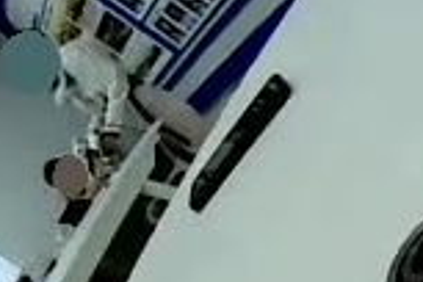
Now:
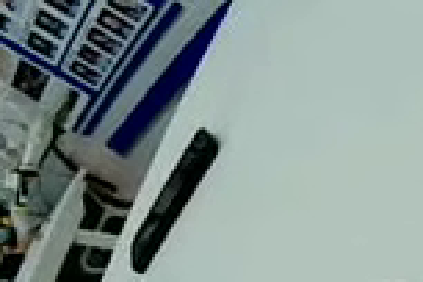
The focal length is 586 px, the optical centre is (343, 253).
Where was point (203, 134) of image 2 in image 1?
[277, 78]
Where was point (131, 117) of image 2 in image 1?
[212, 76]
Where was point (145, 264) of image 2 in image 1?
[203, 202]
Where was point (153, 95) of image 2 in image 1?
[236, 57]
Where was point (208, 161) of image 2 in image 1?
[279, 105]
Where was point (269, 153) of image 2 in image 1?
[339, 95]
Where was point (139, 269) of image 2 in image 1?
[197, 207]
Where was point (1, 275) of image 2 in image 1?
[65, 218]
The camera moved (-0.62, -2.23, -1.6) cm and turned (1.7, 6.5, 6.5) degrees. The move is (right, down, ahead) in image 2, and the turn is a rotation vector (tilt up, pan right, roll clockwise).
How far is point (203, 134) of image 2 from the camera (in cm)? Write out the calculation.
Same point in image 1: (277, 78)
Lens distortion: too large to triangulate
Depth by eye ≈ 56.8 cm
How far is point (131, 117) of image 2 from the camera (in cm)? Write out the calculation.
Same point in image 1: (212, 76)
Lens distortion: too large to triangulate
Depth by eye ≈ 336.0 cm
